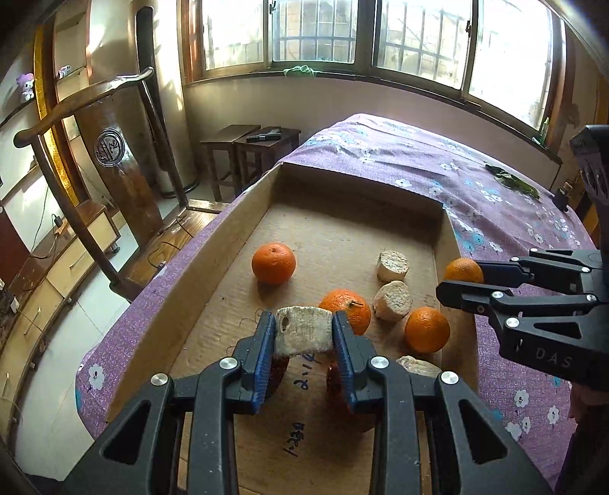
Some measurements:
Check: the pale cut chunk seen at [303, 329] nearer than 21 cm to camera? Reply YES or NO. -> YES
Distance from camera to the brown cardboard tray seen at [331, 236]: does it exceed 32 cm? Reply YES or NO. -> NO
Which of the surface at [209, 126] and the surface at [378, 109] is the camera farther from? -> the surface at [209, 126]
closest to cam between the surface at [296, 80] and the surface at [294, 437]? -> the surface at [294, 437]
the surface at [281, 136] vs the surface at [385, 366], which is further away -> the surface at [281, 136]
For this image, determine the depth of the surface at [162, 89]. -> 104.7 cm
